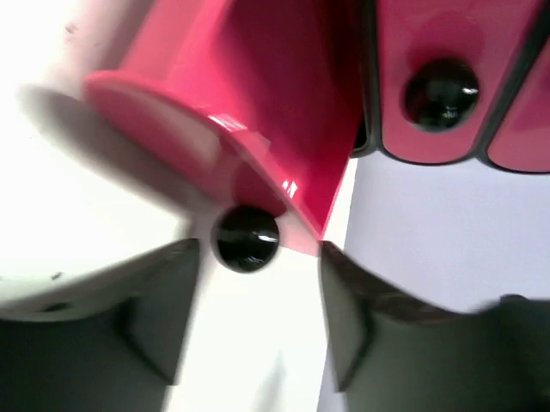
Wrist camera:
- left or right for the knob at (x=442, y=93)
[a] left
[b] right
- b
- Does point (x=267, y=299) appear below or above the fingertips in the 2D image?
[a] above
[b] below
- b
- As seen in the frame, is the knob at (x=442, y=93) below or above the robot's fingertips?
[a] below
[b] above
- b
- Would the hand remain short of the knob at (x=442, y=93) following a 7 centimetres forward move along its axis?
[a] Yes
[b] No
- b
